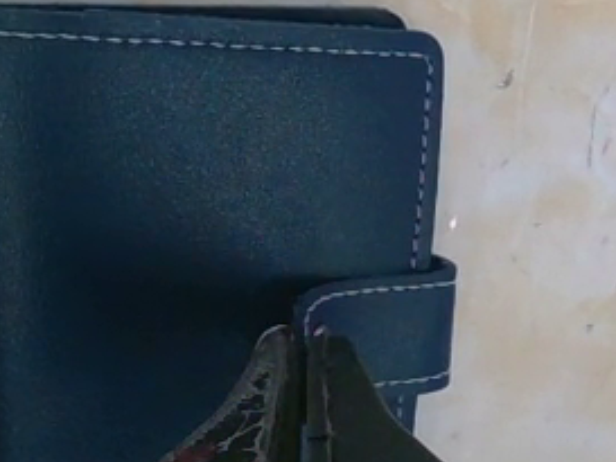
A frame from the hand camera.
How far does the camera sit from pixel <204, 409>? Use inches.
6.2 in.

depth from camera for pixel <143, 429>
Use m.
0.157 m.

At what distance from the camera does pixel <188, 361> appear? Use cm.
15.6 cm.

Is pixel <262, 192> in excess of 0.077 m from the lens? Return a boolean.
True

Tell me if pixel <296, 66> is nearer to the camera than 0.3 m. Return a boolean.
True

